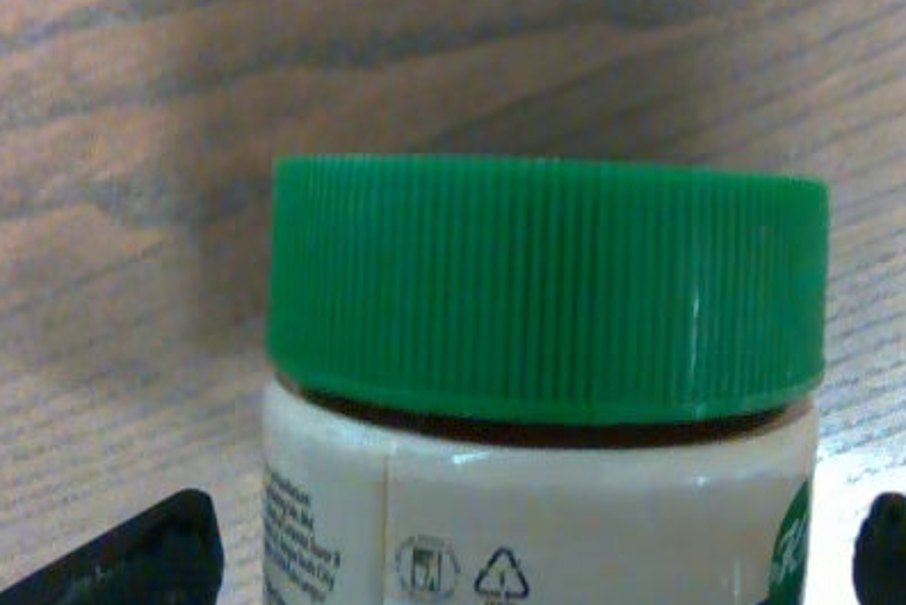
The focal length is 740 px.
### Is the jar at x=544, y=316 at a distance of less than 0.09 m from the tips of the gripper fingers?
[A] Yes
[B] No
A

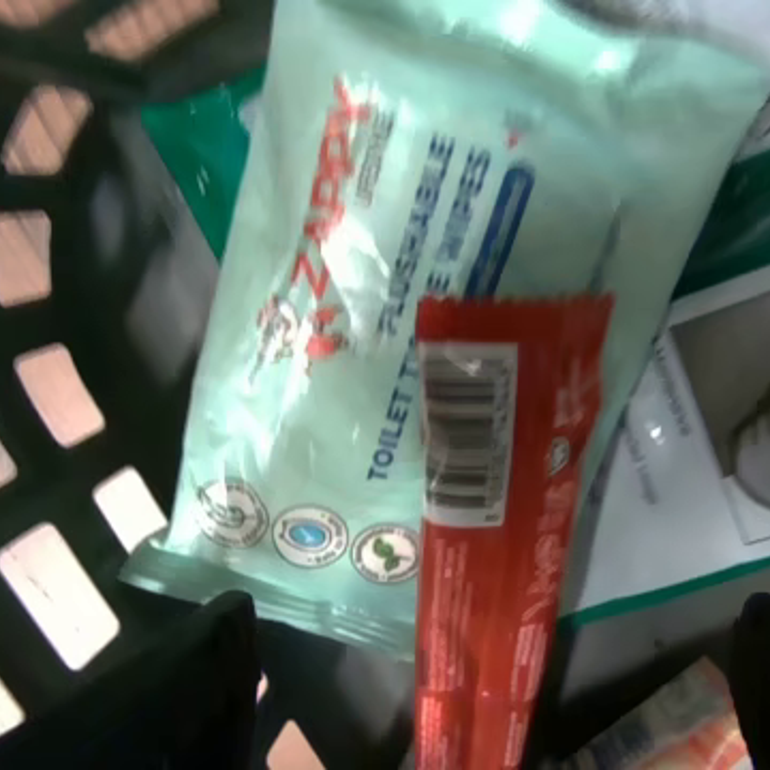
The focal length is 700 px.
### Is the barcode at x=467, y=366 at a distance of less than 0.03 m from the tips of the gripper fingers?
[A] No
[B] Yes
A

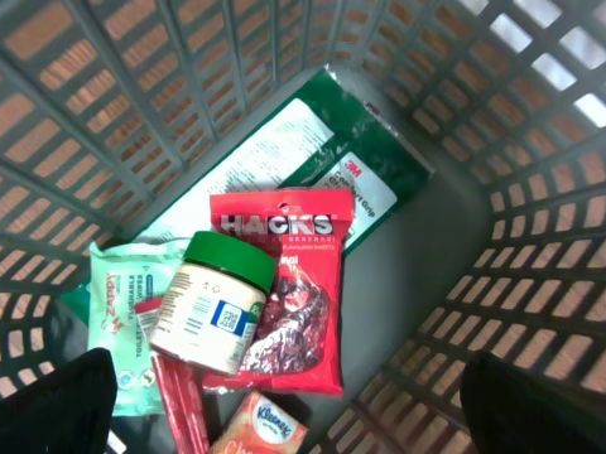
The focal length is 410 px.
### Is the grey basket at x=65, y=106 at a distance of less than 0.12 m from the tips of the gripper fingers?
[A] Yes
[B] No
B

